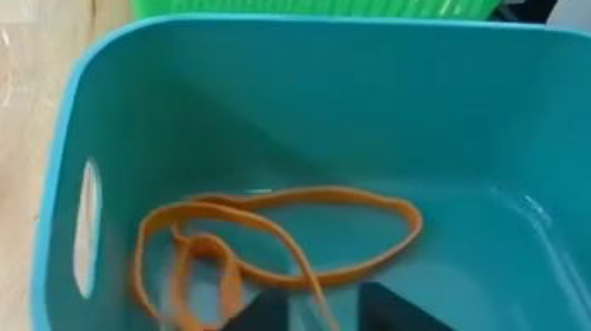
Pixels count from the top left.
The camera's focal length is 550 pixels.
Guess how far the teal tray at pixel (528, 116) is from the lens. 16.6cm
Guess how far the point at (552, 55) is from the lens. 15.5cm
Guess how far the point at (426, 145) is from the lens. 17.1cm
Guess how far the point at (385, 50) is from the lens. 14.7cm
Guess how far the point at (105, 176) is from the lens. 13.5cm
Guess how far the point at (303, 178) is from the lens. 17.3cm
